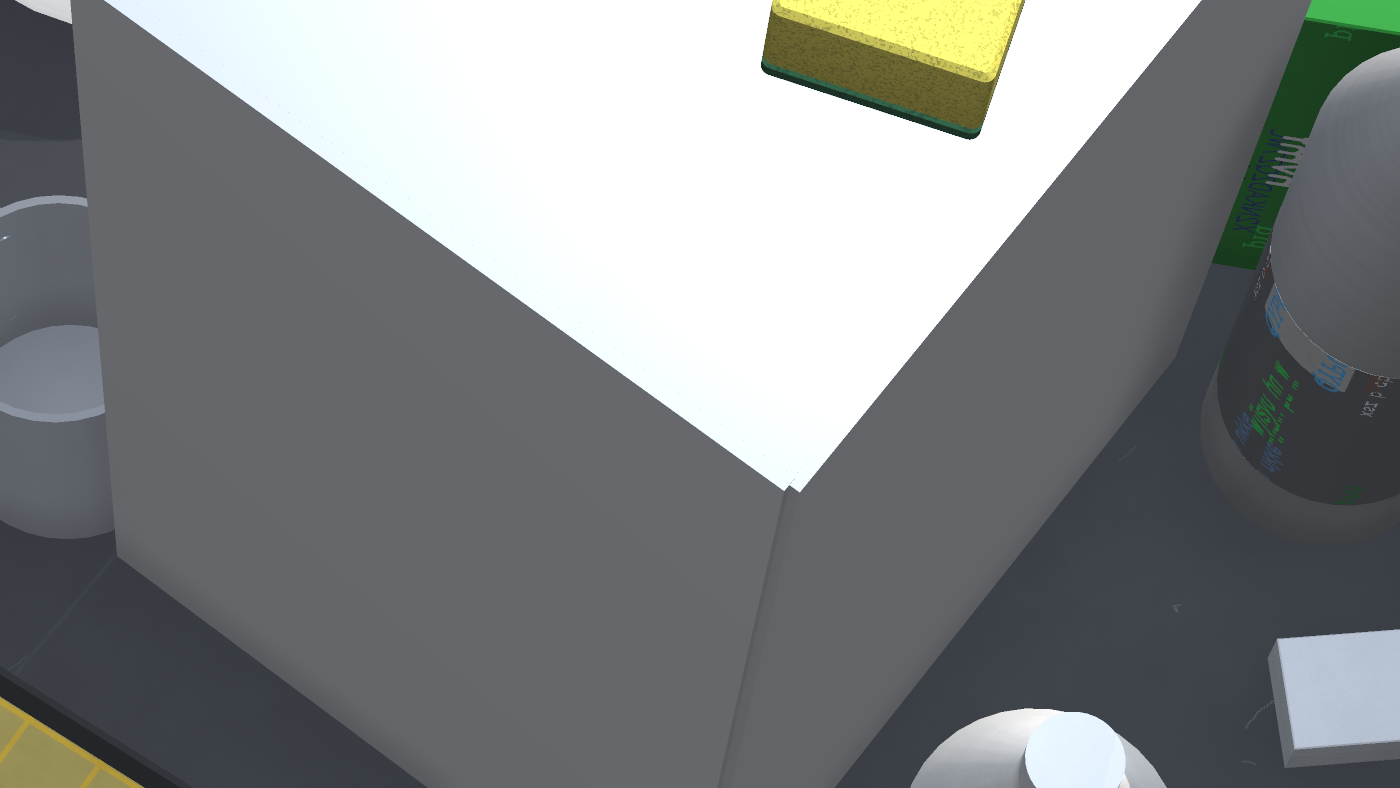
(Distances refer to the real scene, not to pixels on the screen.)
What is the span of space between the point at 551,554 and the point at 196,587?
29.8 centimetres

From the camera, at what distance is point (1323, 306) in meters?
1.787

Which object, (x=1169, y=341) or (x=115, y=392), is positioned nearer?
(x=115, y=392)

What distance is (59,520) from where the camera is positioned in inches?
74.84

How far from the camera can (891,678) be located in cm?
185.1

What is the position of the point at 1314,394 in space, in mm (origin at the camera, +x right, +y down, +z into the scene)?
(212, 0, 1840)

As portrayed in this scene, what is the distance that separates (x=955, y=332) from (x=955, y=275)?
3.3 cm

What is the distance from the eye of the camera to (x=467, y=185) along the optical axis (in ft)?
4.872

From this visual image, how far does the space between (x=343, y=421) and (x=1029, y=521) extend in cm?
35.0

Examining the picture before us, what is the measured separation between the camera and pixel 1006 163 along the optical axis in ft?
4.919

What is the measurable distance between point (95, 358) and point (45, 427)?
122 mm

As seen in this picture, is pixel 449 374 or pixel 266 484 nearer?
pixel 449 374

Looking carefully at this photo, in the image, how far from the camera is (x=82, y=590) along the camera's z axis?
1.910 metres

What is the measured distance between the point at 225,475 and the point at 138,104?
244mm

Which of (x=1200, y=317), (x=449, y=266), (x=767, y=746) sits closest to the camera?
(x=449, y=266)

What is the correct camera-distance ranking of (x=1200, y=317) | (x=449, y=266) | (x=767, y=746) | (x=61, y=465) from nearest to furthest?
1. (x=449, y=266)
2. (x=767, y=746)
3. (x=61, y=465)
4. (x=1200, y=317)

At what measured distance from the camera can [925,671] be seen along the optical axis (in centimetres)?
191.8

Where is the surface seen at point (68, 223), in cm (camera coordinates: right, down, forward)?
(-22.1, -6.0, 186.5)

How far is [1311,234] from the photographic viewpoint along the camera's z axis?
1765 millimetres

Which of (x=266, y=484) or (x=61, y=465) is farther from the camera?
(x=61, y=465)

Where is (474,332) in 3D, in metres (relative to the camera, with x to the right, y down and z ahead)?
(-0.064, -0.017, 1.513)

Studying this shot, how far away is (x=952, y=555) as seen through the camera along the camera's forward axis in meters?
1.792

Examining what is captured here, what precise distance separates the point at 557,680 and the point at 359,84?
0.919 ft
